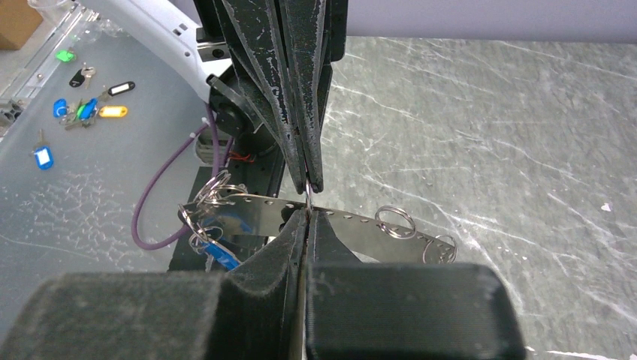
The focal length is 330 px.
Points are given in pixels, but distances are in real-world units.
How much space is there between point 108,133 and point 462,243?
1.886 feet

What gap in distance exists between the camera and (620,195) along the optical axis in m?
0.425

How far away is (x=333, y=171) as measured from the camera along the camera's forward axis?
0.477m

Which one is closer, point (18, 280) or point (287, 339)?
point (287, 339)

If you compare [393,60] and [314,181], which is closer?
[314,181]

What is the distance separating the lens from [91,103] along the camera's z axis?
56.8 centimetres

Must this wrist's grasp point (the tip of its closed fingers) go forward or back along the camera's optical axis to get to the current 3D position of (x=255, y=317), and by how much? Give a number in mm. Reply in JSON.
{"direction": "back", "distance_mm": 103}

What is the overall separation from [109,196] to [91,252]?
85mm

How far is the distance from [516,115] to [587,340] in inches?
12.25

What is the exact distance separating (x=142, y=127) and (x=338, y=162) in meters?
0.338

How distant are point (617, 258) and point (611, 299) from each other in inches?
2.08

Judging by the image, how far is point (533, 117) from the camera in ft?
1.627

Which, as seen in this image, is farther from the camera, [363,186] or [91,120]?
[91,120]

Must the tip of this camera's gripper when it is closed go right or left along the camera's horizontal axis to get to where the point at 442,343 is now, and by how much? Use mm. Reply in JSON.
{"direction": "right", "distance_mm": 16}

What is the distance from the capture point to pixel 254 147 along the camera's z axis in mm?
467

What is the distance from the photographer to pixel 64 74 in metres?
0.628

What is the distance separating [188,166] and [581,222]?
21.45 inches

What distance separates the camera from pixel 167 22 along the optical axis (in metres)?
0.358

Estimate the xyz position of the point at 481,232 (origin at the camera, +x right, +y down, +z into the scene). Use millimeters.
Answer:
(201, 70, 415)

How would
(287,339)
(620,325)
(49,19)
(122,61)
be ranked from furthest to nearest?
(49,19), (122,61), (620,325), (287,339)

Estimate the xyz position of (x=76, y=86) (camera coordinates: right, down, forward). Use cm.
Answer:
(-46.6, -17.3, 60.6)

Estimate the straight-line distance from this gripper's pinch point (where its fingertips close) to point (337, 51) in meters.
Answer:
0.097

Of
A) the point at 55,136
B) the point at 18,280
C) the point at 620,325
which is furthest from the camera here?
the point at 55,136

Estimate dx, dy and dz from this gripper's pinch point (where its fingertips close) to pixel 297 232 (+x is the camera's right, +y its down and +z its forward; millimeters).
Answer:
(-4, 0, -37)

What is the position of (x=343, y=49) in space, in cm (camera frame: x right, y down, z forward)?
(1.1, -7.3, 18.4)

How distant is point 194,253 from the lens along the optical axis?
42.6cm

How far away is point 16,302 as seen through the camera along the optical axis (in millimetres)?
413
